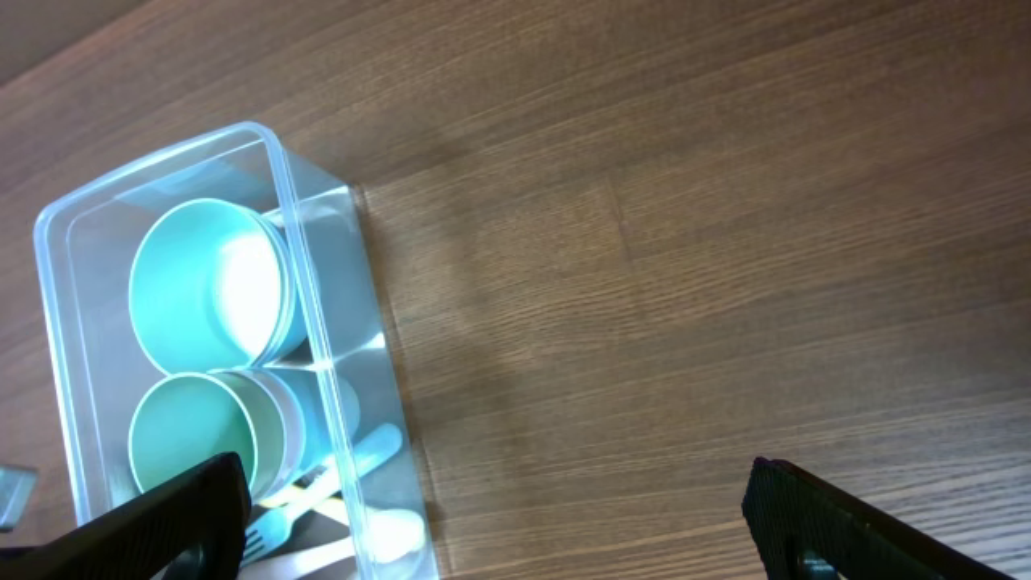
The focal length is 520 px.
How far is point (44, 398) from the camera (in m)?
0.45
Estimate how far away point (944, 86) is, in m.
0.29
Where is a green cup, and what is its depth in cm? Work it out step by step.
Location: (205, 416)
Edge pixels: (131, 427), (284, 440)
Span in the image = √((284 - 131)² + (440 - 427)²) = 154 px
Physical span ≈ 7.9 cm
Depth = focal length × physical span / span in the image = 520 × 7.9 / 154 = 26.7 cm
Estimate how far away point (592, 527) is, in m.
0.33
